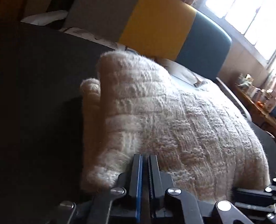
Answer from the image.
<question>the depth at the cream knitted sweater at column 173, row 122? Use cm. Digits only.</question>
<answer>14.8</answer>
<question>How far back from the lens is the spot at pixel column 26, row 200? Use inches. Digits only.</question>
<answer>3.5</answer>
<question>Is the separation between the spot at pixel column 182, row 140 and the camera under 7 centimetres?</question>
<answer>no</answer>
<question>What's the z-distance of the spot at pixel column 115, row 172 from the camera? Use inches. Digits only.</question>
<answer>4.1</answer>
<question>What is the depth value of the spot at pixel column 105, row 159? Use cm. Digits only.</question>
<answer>11.2</answer>
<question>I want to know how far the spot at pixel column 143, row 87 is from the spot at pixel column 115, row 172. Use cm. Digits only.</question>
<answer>8.8</answer>
